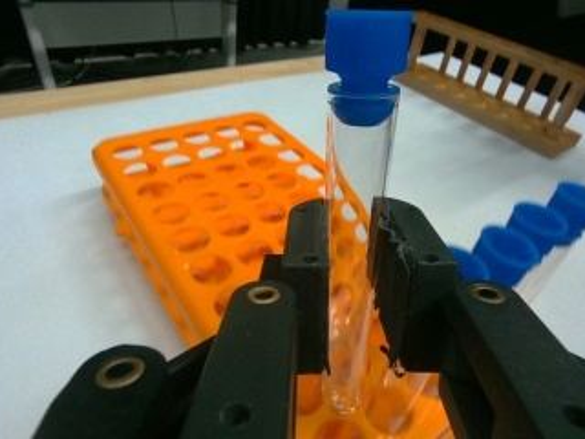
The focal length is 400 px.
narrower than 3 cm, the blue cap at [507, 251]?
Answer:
yep
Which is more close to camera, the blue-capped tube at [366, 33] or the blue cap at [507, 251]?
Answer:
the blue-capped tube
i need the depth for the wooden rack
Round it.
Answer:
44 cm
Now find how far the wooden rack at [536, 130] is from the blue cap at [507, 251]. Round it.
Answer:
40 cm
